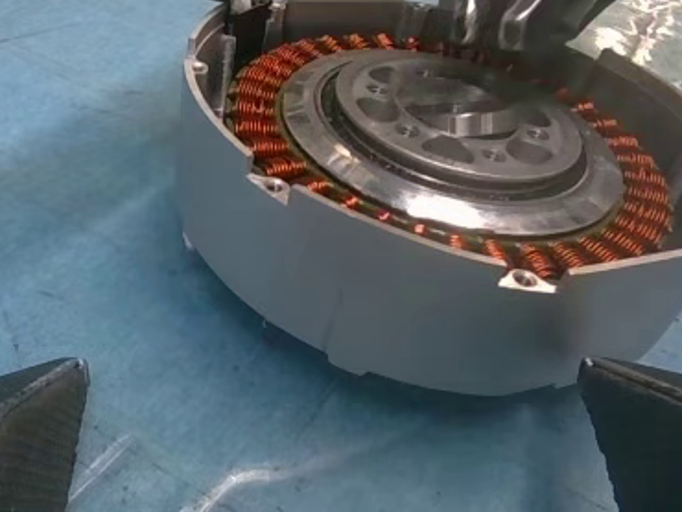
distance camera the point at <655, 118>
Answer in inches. 5.6
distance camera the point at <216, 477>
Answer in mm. 97
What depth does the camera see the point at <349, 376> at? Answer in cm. 11.8
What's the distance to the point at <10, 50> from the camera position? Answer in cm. 17.3
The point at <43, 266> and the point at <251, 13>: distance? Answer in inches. 2.4
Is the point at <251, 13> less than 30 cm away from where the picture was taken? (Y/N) Y
